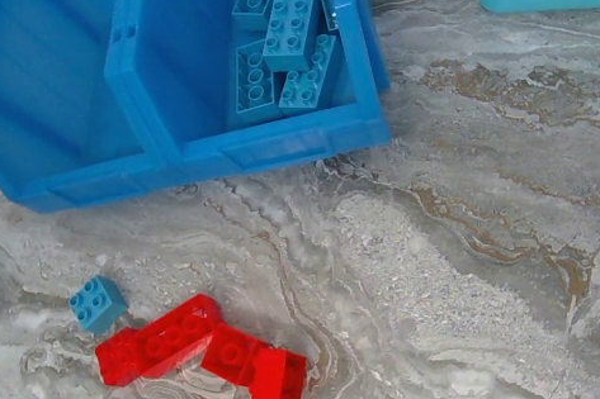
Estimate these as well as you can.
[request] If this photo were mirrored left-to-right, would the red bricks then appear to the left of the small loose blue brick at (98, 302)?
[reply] yes
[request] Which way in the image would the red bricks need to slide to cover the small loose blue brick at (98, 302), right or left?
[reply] left
